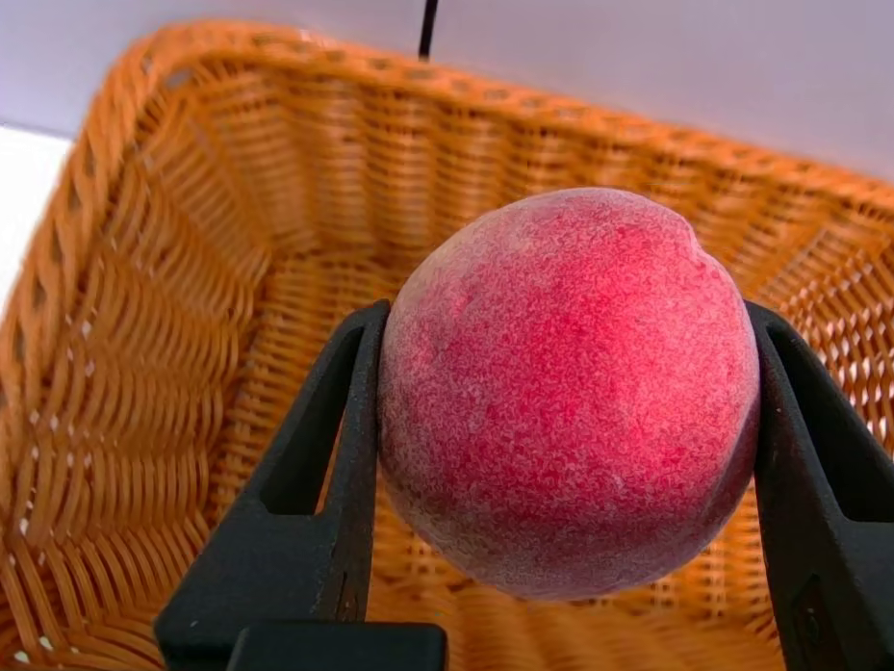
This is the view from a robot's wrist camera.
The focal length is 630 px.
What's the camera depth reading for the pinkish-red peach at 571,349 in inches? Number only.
3.6
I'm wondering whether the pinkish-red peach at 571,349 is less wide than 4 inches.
yes
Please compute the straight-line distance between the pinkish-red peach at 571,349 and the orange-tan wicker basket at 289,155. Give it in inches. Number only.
6.5
